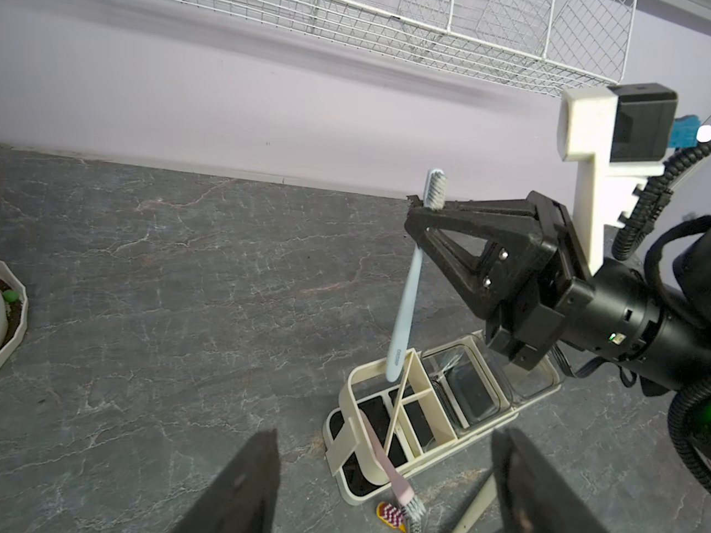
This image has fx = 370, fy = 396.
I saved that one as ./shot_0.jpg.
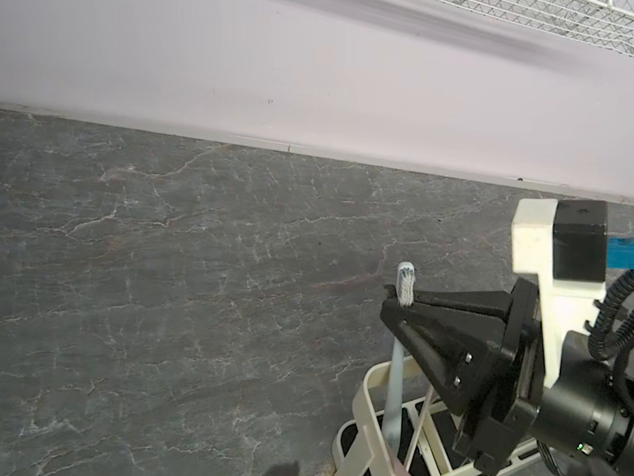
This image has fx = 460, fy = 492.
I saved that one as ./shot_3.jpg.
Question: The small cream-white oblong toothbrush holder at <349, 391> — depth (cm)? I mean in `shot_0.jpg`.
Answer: ~30.6 centimeters

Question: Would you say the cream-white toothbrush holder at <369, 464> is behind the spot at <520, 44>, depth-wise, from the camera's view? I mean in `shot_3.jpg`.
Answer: nope

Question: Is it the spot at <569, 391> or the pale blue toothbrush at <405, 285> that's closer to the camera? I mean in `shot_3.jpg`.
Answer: the spot at <569, 391>

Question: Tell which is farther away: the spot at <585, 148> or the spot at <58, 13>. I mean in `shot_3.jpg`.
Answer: the spot at <585, 148>

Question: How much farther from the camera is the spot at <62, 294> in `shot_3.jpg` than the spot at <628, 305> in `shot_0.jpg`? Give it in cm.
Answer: 25.4 centimeters

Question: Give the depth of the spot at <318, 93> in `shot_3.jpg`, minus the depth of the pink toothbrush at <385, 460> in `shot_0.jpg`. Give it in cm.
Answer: 32.1 centimeters

